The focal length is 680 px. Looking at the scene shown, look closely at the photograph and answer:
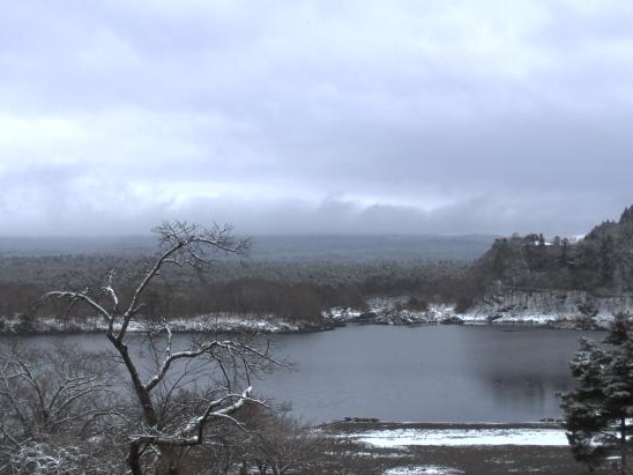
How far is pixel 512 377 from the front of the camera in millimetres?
38101

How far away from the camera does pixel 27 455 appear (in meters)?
5.89

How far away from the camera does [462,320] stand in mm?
78918

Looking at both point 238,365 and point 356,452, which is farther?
point 356,452

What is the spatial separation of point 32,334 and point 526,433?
162 feet

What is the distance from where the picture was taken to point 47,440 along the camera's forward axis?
7.19 meters

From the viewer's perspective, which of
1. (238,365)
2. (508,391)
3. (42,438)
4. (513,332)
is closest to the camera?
(238,365)

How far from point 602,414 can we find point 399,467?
19.1ft

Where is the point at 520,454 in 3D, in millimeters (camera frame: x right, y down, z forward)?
(5849, 6235, 19498)

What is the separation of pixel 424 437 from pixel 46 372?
13337 mm

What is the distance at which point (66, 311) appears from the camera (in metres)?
6.04

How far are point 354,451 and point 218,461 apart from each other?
553 inches

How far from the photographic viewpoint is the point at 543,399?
32255 mm

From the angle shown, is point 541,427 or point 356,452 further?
point 541,427

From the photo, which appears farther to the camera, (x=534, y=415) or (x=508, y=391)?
(x=508, y=391)

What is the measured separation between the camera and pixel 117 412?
6101 mm

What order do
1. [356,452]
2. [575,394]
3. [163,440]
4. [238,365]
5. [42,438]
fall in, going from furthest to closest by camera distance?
1. [356,452]
2. [575,394]
3. [42,438]
4. [238,365]
5. [163,440]

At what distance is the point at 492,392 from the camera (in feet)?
112

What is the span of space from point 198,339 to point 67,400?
4.00 m

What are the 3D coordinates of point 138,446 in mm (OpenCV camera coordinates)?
(-1477, 1731, 5584)

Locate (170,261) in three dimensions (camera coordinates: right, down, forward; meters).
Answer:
(-1.32, 0.22, 6.09)

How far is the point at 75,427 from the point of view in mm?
10528

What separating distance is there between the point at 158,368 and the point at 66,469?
4.70 feet
